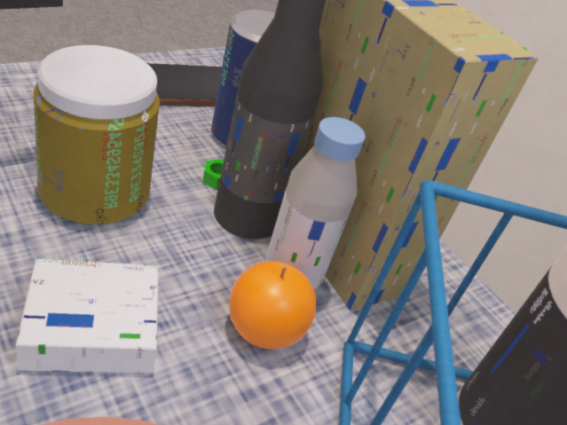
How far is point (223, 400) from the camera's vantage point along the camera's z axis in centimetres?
38.4

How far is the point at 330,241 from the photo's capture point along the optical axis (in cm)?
42.1

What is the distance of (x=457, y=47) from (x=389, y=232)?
5.17 inches

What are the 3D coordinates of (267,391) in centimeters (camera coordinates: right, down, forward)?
(-1.1, 11.8, 39.6)

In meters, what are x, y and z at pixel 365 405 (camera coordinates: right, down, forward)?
(0.055, 0.129, 0.406)

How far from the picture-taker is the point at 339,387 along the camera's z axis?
16.22 inches

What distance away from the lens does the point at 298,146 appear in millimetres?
454

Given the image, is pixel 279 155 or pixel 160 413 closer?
pixel 160 413

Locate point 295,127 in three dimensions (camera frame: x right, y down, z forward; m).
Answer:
(0.009, -0.062, 0.436)

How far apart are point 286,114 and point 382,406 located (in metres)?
0.21

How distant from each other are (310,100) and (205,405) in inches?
8.55

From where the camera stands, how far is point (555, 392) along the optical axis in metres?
0.30

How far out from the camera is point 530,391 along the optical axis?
31.5cm

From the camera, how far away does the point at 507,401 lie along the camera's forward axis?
0.33 meters

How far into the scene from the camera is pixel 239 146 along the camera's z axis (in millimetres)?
453

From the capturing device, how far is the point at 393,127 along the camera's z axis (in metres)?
0.39

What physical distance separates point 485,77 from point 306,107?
12.7cm

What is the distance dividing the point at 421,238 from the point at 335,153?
10.7cm

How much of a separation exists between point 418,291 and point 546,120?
0.46 metres
